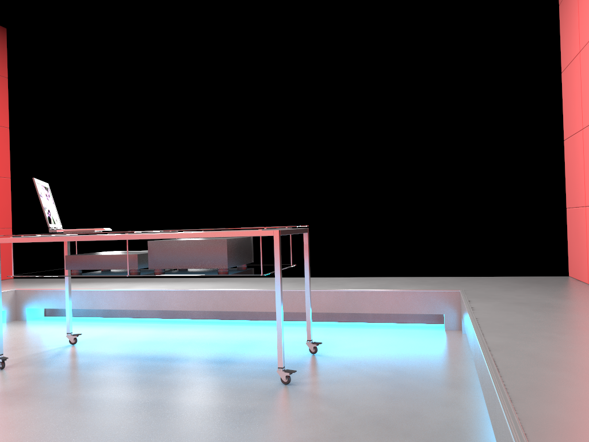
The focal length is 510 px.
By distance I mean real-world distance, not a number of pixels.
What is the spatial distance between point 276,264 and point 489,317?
0.99 metres

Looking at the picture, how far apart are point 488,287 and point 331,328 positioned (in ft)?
3.45

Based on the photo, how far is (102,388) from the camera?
88.7 inches

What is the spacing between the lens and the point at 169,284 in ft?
13.5

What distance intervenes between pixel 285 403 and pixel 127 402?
641 millimetres

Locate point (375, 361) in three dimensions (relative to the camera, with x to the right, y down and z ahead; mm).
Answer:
(408, 701, 2554)

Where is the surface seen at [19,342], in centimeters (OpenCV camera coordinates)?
(-176, 78, 326)

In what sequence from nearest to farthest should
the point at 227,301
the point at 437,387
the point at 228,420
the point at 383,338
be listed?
the point at 228,420
the point at 437,387
the point at 383,338
the point at 227,301

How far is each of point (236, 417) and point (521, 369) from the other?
99 cm

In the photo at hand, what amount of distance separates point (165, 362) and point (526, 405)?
192 centimetres

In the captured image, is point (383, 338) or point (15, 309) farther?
point (15, 309)

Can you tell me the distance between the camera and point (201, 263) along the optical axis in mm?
2493

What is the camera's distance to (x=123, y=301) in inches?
151

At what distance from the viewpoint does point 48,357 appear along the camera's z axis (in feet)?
9.37

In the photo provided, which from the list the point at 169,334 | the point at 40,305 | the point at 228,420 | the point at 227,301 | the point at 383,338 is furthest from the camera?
the point at 40,305

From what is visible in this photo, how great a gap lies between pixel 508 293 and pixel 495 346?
137 centimetres

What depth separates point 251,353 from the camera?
2785 mm

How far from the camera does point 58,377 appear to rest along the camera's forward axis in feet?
8.05

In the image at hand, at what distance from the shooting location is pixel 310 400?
201cm

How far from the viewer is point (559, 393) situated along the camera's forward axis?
1.28m

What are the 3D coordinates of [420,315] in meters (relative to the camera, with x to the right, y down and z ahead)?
(0.85, 0.64, 3.45)

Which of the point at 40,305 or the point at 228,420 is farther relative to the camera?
the point at 40,305

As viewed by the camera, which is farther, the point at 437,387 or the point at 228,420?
the point at 437,387
